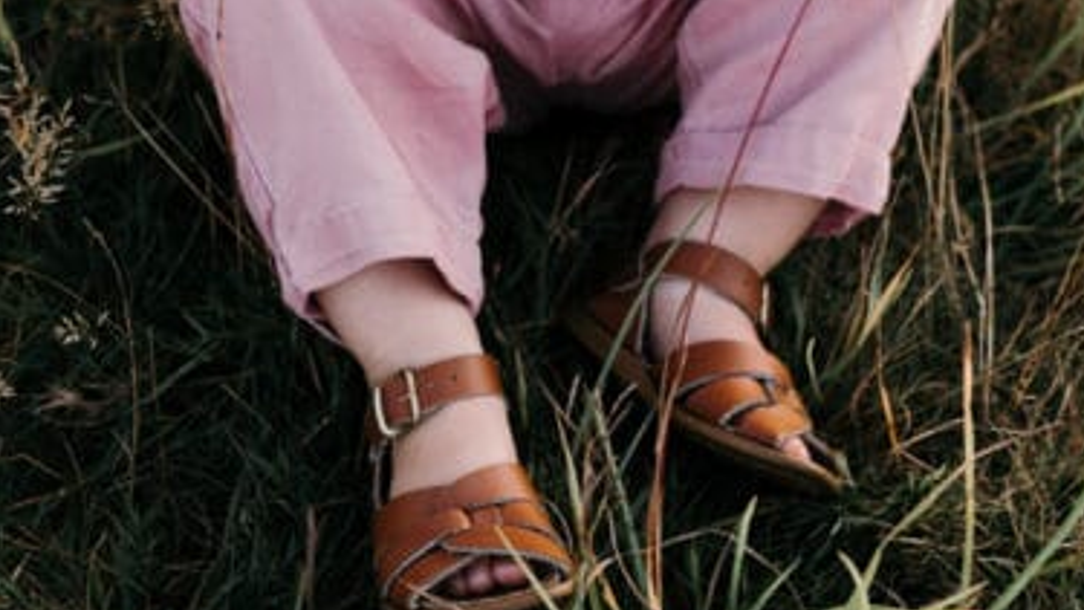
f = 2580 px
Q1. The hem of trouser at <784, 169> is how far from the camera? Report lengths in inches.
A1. 34 inches.

